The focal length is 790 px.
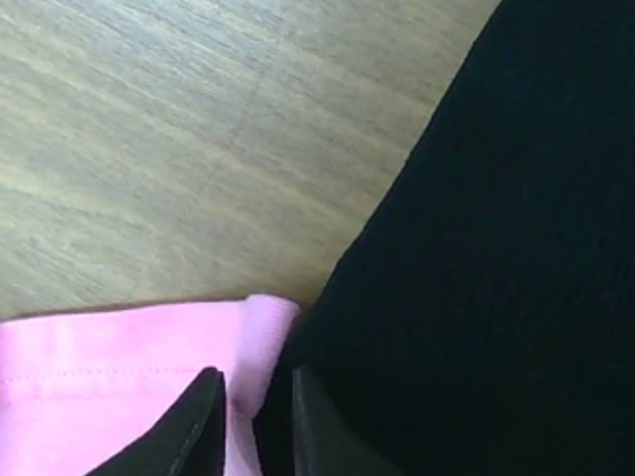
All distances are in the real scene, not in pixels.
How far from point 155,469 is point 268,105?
102 millimetres

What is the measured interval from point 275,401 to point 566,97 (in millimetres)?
76

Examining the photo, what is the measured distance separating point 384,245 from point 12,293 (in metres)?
0.11

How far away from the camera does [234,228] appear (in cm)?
18.4

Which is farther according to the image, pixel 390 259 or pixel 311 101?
pixel 311 101

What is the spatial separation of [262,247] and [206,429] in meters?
0.07

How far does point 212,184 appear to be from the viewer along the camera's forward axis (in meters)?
0.18

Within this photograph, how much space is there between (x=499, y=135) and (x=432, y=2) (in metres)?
0.04

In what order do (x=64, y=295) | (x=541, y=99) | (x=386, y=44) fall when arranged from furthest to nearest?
(x=64, y=295)
(x=386, y=44)
(x=541, y=99)

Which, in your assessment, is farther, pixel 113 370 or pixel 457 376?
pixel 113 370

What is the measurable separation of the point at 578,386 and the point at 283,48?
0.09 meters

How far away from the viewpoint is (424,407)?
0.478 feet

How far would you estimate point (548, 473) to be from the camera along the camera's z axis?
5.67 inches

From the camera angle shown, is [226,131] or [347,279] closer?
[347,279]

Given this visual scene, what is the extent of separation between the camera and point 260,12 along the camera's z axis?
17.3 cm

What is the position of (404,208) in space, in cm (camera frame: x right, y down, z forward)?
(1.6, -0.5, 14.5)

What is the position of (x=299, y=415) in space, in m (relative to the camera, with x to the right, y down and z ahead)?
(-0.003, 0.028, 0.120)

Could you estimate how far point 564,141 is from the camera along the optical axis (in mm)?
135

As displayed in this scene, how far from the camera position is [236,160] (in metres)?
0.18

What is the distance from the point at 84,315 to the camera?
195mm

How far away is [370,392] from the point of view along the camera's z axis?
147 mm

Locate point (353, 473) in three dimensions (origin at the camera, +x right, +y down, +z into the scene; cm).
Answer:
(0.4, 2.8, 9.2)

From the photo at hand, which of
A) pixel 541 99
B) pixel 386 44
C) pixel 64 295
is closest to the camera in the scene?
pixel 541 99
